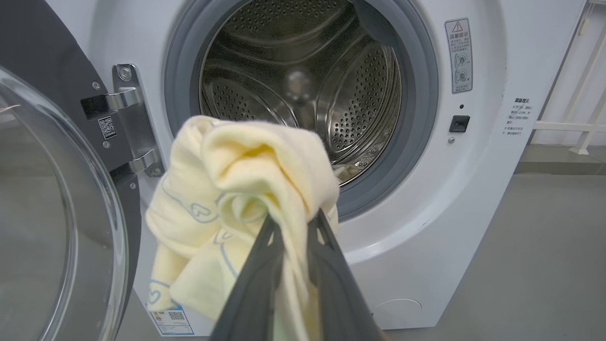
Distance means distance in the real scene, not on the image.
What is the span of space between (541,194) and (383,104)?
2.794ft

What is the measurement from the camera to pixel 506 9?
0.803ft

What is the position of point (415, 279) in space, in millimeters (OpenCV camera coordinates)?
(201, 196, 447)

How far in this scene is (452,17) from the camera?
26.2 cm

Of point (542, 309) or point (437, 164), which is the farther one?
point (542, 309)

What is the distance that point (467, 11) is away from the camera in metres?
0.257

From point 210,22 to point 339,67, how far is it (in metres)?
0.404

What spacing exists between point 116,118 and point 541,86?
48.8 cm

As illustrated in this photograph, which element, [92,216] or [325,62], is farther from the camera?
[325,62]

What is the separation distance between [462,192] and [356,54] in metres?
0.402

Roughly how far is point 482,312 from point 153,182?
0.720m

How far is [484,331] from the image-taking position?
0.517 meters

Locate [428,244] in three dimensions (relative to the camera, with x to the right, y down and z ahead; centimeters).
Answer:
(20.2, 12.0, 40.2)

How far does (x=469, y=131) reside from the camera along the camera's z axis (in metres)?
0.328

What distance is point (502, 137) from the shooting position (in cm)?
31.5

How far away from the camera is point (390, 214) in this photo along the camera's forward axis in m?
0.390

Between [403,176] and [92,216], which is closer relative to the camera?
[92,216]

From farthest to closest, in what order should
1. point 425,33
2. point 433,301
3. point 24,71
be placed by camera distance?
point 433,301 > point 425,33 > point 24,71

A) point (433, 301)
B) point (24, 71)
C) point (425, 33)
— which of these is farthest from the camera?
point (433, 301)

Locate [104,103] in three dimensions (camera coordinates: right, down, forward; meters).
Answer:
(-0.210, -0.071, 0.255)

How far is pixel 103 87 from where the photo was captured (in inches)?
9.69

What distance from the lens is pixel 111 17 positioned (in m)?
0.248

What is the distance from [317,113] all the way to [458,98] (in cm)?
38.5
